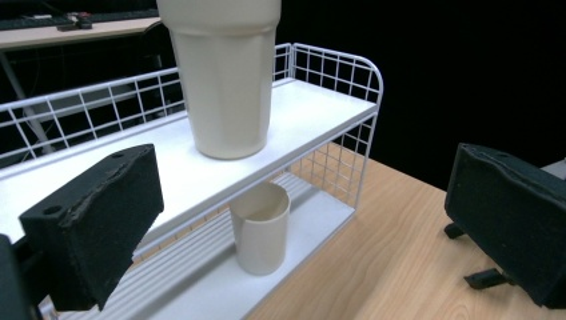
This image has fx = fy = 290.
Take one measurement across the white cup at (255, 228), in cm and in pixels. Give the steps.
Actual size ≈ 5.9 cm
Edges: (234, 228), (286, 228)
Apparent size = 286 − 234 = 52 px
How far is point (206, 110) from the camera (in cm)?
22.9
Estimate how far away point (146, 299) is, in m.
0.34
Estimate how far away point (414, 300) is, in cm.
36.2
